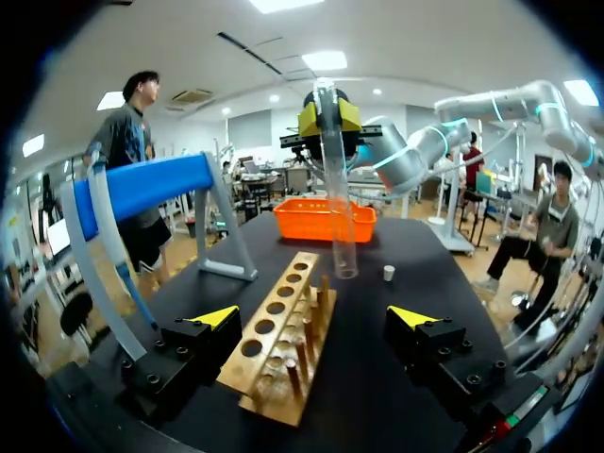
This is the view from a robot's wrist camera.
Operator: Need depth of pixel (273, 140) from the camera. No need to be exact.
Robot: Pixel (273, 140) is at a depth of 518 cm.
Operator: For this image, determine the depth of pixel (231, 209). No need to be exact.
Robot: The estimated depth of pixel (231, 209) from the camera is 37 cm.
Operator: Is pixel (254, 239) nearer to the camera than pixel (292, 74), or the other way round?
Robot: Of pixel (292, 74) and pixel (254, 239), the camera is closer to pixel (254, 239).
Operator: In three-dimensional space, how far apart are pixel (307, 131) and pixel (273, 140)? No need to be exact.
Robot: The segment joining pixel (307, 131) and pixel (273, 140) has a length of 576 cm.
Operator: Give the depth of pixel (256, 174) relative to the camera. No need to be exact.
Robot: From the lens, pixel (256, 174) is about 250 cm away.
Operator: how far is pixel (256, 174) from pixel (357, 239) in real life
No need to be exact.
Robot: A straight line from pixel (357, 239) to pixel (256, 174) would be 228 cm long.
Operator: the depth at pixel (307, 131)? No need to be exact.
Robot: In camera coordinates, pixel (307, 131) has a depth of 18 cm.
